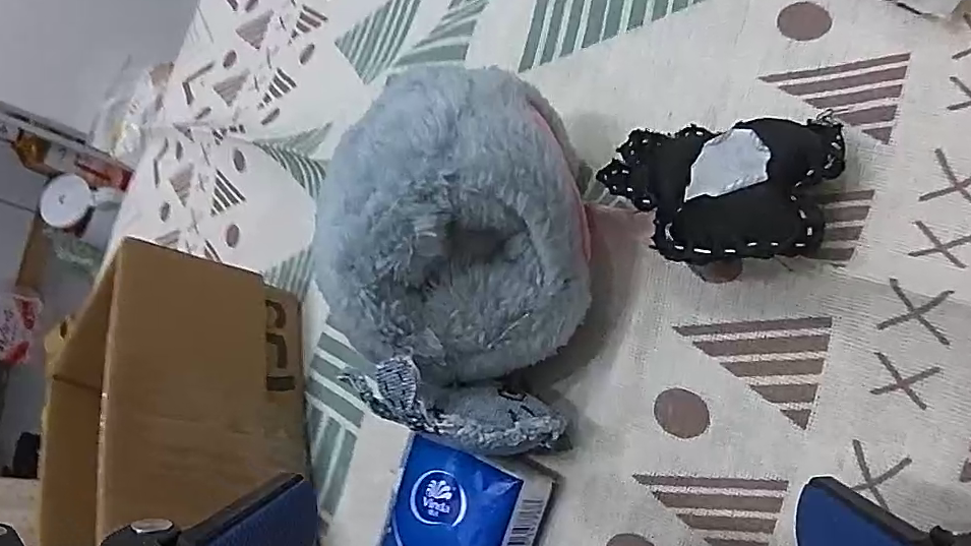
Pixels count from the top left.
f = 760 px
Would moving the gripper rightward in the image take it from the black-and-white plush at x=761, y=221 toward the fluffy blue-grey plush at x=449, y=257?
no

From the camera's view, does putting your hand on the left side of the fluffy blue-grey plush at x=449, y=257 and pushing move the fluffy blue-grey plush at x=449, y=257 toward the black-and-white plush at x=761, y=221?
yes

